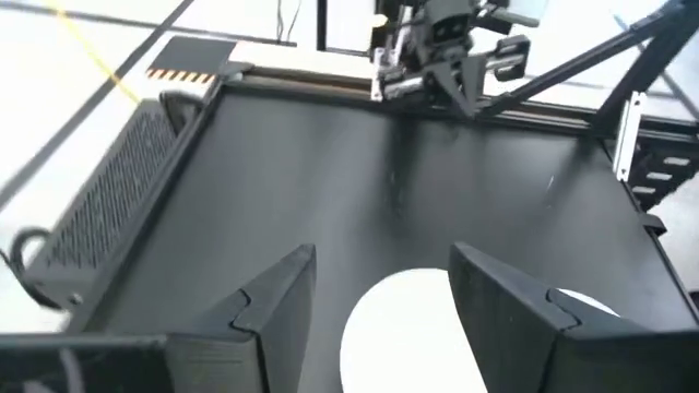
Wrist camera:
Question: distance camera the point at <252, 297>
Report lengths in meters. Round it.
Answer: 0.07 m or so.

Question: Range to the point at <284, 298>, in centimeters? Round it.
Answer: 7 cm from the camera.

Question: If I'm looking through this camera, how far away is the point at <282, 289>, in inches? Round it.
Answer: Estimated at 3 in.

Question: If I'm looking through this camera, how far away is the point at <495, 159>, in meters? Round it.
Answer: About 0.62 m.

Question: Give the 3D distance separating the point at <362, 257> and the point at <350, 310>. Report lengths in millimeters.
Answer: I get 78 mm.

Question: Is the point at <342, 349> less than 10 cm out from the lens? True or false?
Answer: false

